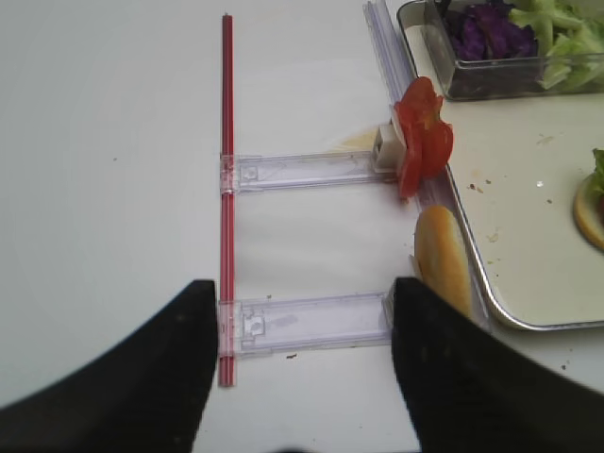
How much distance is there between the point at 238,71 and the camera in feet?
1.566

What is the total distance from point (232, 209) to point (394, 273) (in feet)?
0.463

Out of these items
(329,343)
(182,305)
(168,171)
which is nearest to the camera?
(182,305)

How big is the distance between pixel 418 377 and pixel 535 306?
282 mm

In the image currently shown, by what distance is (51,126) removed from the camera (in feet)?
1.427

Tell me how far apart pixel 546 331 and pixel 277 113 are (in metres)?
0.287

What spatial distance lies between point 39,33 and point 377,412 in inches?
20.14

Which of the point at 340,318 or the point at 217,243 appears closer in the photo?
the point at 340,318

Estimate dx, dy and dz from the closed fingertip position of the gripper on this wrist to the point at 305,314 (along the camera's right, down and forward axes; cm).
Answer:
(0.1, 5.2, 21.5)

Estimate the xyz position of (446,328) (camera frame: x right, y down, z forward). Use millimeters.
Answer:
(27, 24, 89)

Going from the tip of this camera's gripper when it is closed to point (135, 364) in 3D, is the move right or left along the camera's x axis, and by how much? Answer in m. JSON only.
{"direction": "left", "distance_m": 0.029}

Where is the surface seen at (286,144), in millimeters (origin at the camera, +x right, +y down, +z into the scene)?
(-15, -55, 423)

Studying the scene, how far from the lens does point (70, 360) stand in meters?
0.319

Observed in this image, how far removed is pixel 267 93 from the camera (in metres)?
0.459

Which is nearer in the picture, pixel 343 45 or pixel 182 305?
pixel 182 305

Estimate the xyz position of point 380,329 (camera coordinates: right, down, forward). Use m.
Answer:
(0.055, 0.089, 0.329)

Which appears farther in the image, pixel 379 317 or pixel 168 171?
pixel 168 171

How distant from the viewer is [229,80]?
0.469 metres

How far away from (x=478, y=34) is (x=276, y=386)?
37.9 centimetres

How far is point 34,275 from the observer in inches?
13.89

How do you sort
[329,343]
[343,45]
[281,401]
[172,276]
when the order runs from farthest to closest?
1. [343,45]
2. [172,276]
3. [329,343]
4. [281,401]

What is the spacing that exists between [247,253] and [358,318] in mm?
98

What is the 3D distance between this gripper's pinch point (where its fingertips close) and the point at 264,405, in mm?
211

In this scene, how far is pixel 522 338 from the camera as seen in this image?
0.327 metres

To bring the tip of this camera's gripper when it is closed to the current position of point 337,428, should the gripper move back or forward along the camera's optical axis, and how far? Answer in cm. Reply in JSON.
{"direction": "forward", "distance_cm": 17.5}

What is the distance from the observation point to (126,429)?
0.062 metres

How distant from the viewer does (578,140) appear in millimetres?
424
